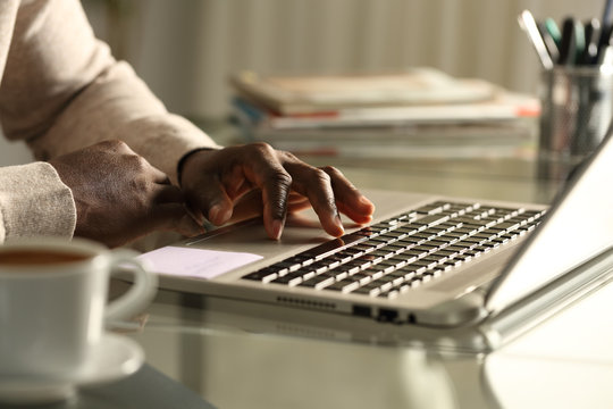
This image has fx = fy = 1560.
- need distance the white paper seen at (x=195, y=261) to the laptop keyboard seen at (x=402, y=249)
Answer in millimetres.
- About 159mm apart.
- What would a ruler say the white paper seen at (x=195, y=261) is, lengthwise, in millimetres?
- 87mm.
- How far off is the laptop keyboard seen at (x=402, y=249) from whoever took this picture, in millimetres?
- Roughly 1175mm from the viewpoint.
